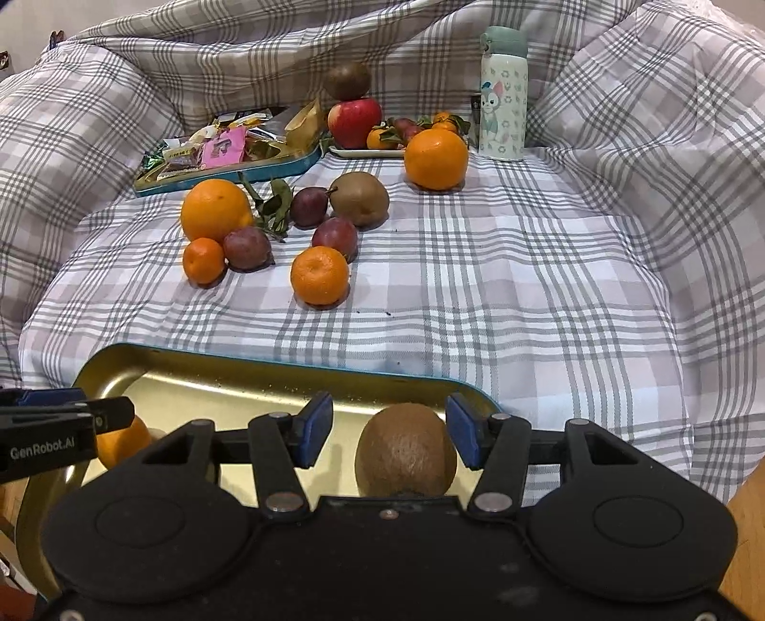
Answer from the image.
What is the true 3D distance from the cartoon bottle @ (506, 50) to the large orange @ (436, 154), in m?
Roughly 0.197 m.
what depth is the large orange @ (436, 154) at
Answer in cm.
Roughly 33.8 cm.
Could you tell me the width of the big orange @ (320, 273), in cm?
Roughly 4.2 cm.
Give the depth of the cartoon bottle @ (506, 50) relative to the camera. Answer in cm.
Roughly 34.4 cm.
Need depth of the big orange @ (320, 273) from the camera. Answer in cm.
Roughly 24.3 cm.
